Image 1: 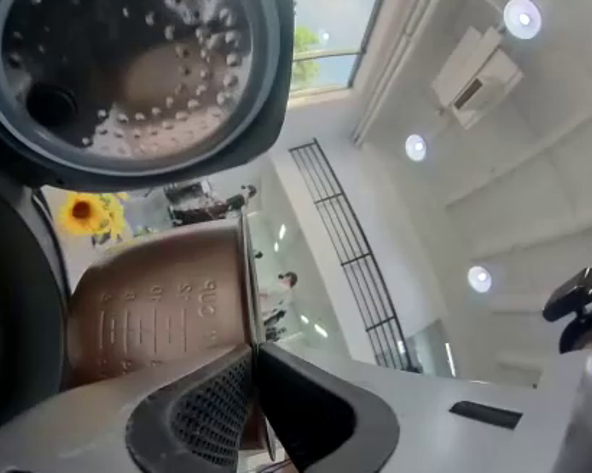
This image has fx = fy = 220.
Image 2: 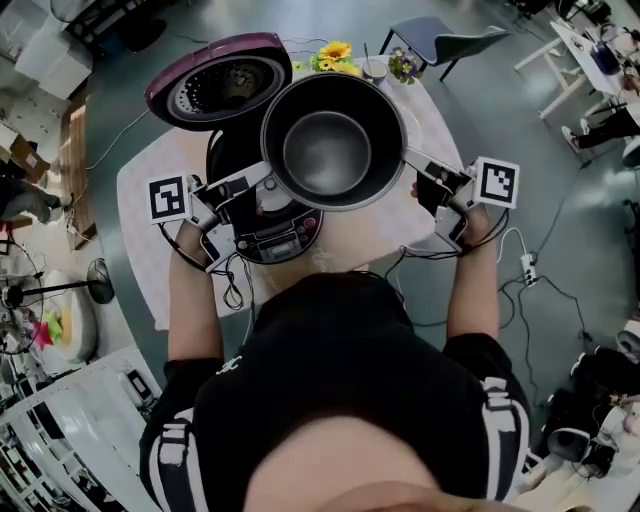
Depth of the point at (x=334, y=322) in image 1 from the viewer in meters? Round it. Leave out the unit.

4.5

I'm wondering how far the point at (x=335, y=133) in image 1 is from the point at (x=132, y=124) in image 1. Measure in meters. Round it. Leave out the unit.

5.9

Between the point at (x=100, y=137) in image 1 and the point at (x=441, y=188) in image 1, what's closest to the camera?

point at (x=100, y=137) in image 1

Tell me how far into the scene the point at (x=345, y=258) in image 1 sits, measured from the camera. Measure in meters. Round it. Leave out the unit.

4.7

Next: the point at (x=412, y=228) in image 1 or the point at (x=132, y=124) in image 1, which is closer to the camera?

point at (x=132, y=124) in image 1

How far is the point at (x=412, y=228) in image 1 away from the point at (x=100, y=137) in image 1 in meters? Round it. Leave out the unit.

5.8

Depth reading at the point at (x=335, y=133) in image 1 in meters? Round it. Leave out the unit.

5.3

